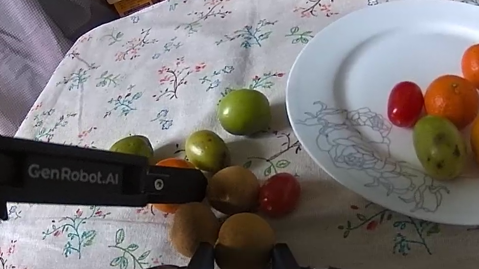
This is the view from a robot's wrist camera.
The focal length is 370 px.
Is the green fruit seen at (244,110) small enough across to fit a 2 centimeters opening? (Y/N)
N
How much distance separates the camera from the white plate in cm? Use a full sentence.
Seen from the camera, the white plate lies at a depth of 23.6 centimeters.
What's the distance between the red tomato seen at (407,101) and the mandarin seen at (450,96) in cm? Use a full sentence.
The distance separating the red tomato seen at (407,101) and the mandarin seen at (450,96) is roughly 2.6 centimeters.
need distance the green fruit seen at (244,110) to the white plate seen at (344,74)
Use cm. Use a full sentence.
In the real scene, the green fruit seen at (244,110) and the white plate seen at (344,74) are separated by 7.5 centimeters, point to point.
